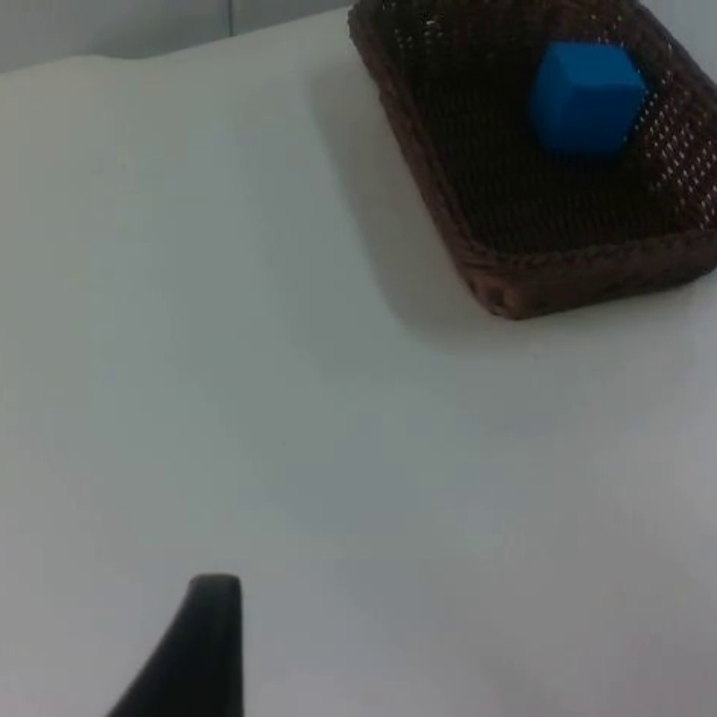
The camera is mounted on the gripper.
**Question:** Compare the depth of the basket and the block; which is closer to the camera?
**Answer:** It looks like the basket is nearer.

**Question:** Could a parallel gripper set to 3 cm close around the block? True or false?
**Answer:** false

